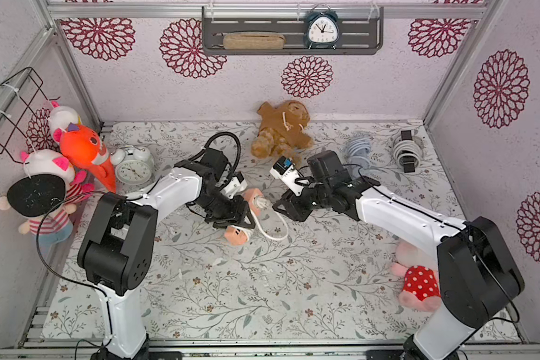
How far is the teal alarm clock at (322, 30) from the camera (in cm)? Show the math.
True span ≈ 9.9 cm
Endpoints: (303, 30), (341, 30)
Span in the image = 341 - 303 = 38 px
Focal length ≈ 350 px
Distance from the camera = focal length * true span / span in the image = 350 * 9.9 / 38 = 91.2 cm
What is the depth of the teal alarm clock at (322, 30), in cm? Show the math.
True span ≈ 9.6 cm
Endpoints: (322, 11), (322, 48)
Span in the image = 48 - 11 = 37 px
Distance from the camera = focal length * true span / span in the image = 350 * 9.6 / 37 = 90.8 cm
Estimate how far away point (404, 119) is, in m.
1.274
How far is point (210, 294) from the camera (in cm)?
86.4
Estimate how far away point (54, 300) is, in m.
0.860
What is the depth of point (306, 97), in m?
1.216
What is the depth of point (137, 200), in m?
0.550
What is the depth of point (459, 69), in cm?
108.0
